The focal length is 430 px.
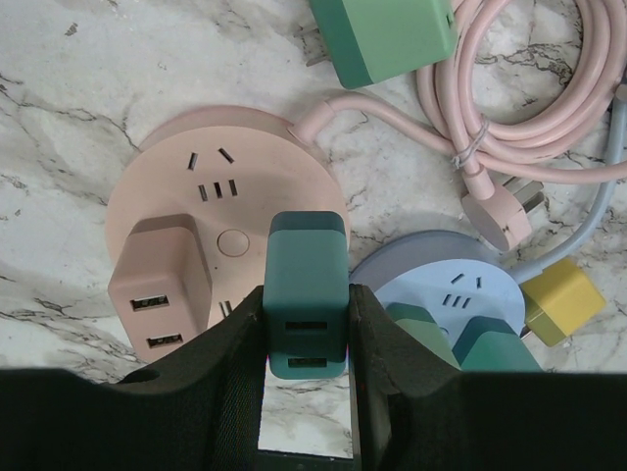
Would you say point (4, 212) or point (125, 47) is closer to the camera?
point (125, 47)

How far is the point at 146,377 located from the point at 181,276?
79mm

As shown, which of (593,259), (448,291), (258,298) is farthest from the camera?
(593,259)

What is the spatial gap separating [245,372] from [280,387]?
0.697 feet

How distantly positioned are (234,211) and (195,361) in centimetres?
11.1

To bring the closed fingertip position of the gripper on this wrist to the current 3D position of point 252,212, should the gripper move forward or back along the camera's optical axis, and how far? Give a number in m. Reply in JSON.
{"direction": "forward", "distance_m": 0.038}

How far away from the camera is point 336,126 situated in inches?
7.96

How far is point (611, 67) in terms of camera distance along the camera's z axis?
18.5 cm

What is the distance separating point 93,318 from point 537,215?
0.259 metres

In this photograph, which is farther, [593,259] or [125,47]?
[593,259]

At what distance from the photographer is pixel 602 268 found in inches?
10.59

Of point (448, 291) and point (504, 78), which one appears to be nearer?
point (504, 78)

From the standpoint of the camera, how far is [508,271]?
0.798 ft

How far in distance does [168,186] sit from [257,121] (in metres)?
0.046

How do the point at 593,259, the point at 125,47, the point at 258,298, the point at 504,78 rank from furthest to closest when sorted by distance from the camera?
the point at 593,259, the point at 504,78, the point at 125,47, the point at 258,298

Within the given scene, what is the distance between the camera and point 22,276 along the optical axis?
22.1 cm

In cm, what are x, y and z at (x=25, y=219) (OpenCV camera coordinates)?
(-13.7, -0.8, 20.6)

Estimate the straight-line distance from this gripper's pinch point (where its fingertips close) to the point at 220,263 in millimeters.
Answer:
64

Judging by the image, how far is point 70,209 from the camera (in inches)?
8.14

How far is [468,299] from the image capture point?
0.228 m

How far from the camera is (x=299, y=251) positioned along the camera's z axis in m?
0.135

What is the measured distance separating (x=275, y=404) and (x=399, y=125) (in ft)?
0.670

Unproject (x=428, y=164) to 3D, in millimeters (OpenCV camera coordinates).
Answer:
(60, -37, 218)

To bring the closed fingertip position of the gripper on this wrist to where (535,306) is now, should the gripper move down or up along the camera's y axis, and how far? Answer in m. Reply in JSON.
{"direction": "down", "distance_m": 0.022}

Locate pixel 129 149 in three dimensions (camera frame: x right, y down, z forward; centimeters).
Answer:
(-8.3, -3.9, 19.6)

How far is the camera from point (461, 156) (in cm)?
19.1

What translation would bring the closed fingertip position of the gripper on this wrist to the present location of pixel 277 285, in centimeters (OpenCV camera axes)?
(-1.0, -0.6, -2.4)
